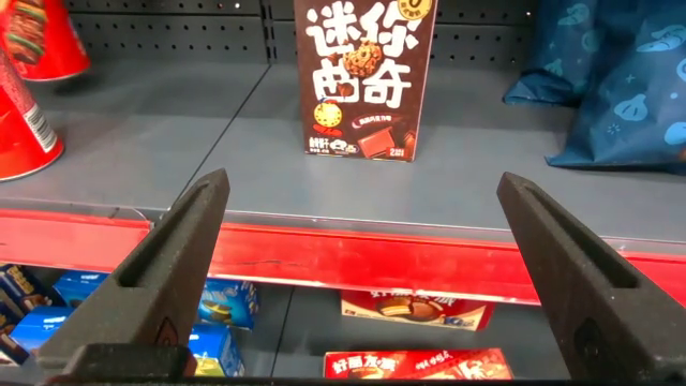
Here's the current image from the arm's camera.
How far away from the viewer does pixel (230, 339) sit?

Approx. 0.497 metres.

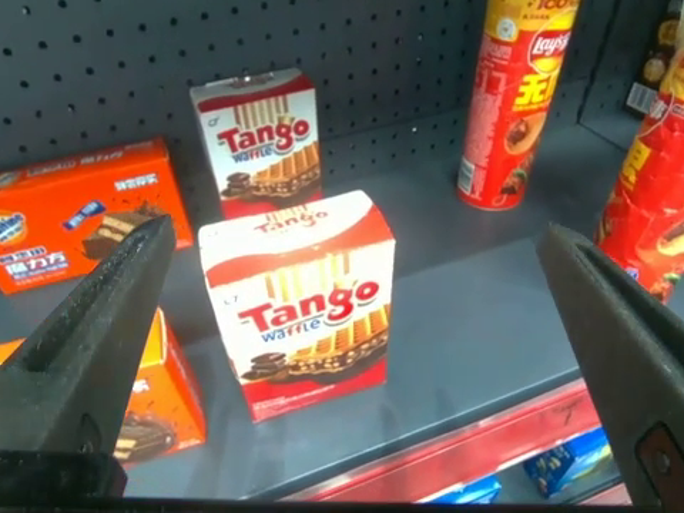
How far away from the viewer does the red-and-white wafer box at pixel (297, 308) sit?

Approx. 0.250 metres.

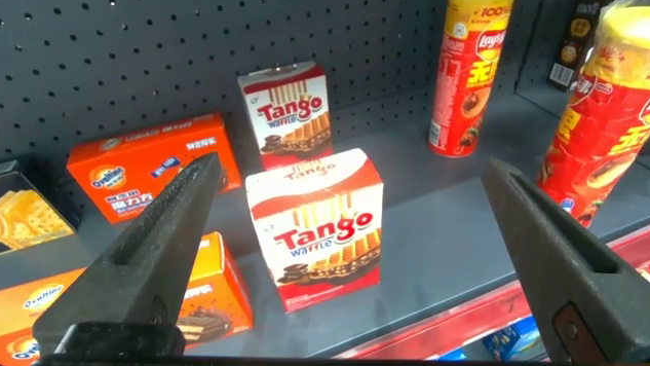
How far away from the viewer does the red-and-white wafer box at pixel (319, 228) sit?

Approx. 0.256 metres.

